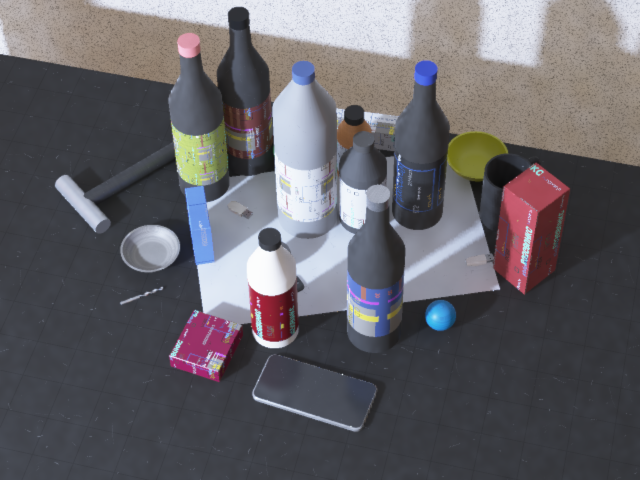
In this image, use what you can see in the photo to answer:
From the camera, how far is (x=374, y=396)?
2035 mm

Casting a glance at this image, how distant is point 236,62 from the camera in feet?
6.950

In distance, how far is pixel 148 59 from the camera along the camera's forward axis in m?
2.813

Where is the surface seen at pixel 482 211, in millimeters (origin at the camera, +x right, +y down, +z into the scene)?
(239, -42, 2211)

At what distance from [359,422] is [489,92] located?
85.9 centimetres

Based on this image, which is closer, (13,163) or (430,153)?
(430,153)

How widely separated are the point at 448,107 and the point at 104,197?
0.748 metres

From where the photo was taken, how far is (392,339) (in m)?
2.076

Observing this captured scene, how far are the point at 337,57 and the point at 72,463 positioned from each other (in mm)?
1001

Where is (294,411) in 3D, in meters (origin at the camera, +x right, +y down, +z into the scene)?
(-0.034, 0.231, 2.025)

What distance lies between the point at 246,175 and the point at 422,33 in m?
0.490

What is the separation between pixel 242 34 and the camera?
82.02 inches

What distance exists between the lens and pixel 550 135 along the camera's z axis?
8.879 feet

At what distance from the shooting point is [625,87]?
8.426 ft

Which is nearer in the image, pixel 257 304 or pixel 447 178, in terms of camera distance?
pixel 257 304

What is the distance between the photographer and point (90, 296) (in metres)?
2.152

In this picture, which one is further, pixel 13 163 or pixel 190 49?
pixel 13 163
